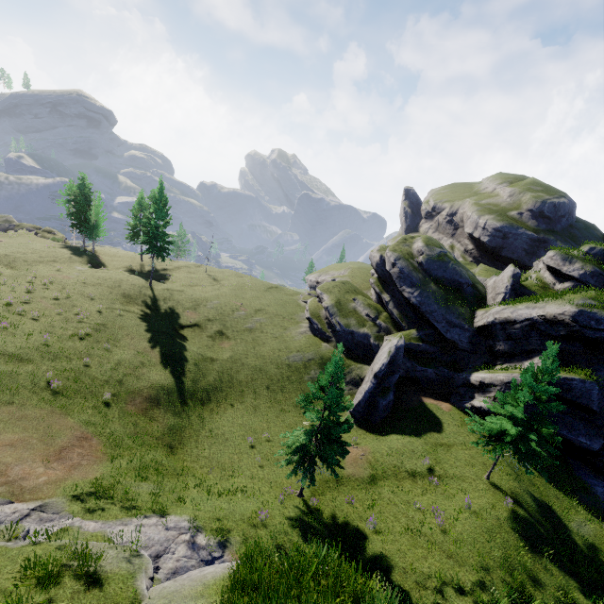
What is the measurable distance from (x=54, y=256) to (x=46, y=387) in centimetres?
3258

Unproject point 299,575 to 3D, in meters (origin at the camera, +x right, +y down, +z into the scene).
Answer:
(-0.06, 6.86, 7.58)

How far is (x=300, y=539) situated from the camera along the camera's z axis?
15.6 metres

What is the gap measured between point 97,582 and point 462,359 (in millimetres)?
34298

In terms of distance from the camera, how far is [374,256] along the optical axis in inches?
1646

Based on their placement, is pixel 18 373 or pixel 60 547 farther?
pixel 18 373

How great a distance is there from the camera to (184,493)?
1808 cm

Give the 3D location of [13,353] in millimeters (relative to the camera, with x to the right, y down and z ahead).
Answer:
(-20764, 3704, 21750)

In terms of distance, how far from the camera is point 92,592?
25.7 ft

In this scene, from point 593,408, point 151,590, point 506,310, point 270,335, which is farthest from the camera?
point 270,335

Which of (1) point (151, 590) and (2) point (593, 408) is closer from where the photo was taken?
(1) point (151, 590)

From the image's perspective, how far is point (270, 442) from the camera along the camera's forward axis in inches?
1018

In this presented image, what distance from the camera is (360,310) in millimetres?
40062

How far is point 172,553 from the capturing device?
41.5 ft

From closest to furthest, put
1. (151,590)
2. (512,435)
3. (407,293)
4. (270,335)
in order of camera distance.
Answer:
(151,590)
(512,435)
(407,293)
(270,335)

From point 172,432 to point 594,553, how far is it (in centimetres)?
2812

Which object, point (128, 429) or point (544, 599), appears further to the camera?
point (128, 429)

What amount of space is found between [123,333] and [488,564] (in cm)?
3472

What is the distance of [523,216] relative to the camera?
49594 mm

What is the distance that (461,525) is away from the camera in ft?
58.4

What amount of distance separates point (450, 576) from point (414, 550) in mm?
2050

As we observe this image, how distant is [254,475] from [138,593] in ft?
47.5

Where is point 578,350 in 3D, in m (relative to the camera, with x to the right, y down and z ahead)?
(20.27, 3.57, 22.17)
